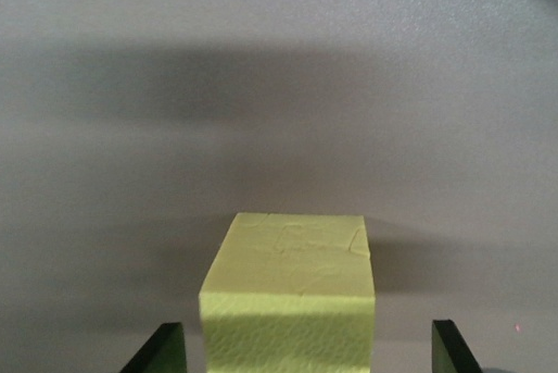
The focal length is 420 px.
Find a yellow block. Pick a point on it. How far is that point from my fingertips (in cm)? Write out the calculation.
Where the fingertips would meet: at (309, 326), depth ≈ 16.4 cm
Yellow block: at (287, 296), depth ≈ 13.8 cm
Forward = object depth - fingertip depth = 13.8 - 16.4 = -2.6 cm
Right of the fingertips ≈ -0.6 cm
Down from the fingertips ≈ -1.9 cm
Total distance = √(forward² + right² + down²) = √((-2.6)² + (-0.6)² + (-1.9)²) = 3.3 cm
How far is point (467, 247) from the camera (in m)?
0.200
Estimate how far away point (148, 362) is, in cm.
12.0
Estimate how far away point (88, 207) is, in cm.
19.5
